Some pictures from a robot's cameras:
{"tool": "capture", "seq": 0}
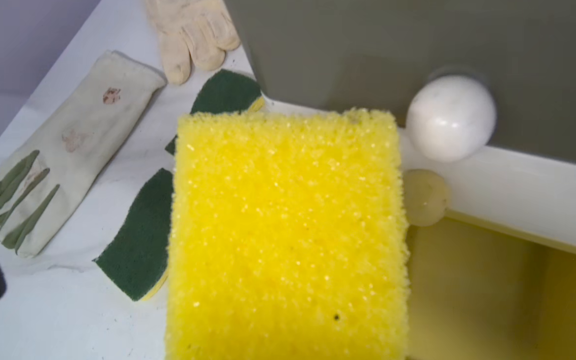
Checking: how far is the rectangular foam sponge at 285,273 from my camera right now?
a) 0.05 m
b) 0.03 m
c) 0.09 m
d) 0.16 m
c
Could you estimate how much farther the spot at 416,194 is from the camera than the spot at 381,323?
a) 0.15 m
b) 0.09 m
b
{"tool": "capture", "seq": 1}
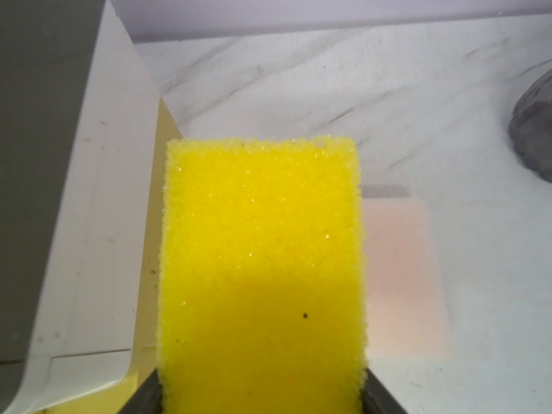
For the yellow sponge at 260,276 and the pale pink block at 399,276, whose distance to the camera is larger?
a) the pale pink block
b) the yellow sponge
a
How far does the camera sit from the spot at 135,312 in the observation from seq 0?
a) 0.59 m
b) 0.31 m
b
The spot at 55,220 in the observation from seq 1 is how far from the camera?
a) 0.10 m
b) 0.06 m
a
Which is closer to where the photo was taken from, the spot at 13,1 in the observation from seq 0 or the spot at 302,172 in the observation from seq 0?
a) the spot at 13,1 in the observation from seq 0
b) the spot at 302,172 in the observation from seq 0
b
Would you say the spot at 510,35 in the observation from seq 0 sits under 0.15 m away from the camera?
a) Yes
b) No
a
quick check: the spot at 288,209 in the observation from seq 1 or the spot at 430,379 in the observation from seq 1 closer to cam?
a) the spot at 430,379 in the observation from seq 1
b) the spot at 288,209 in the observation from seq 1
b
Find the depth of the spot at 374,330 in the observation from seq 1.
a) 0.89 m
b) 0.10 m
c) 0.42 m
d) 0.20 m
d
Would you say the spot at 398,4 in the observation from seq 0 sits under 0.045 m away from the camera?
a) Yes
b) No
b
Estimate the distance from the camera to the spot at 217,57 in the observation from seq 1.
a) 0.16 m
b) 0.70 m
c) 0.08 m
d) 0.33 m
d
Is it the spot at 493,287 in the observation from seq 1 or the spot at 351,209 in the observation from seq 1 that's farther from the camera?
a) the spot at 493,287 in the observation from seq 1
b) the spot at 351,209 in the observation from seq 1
a
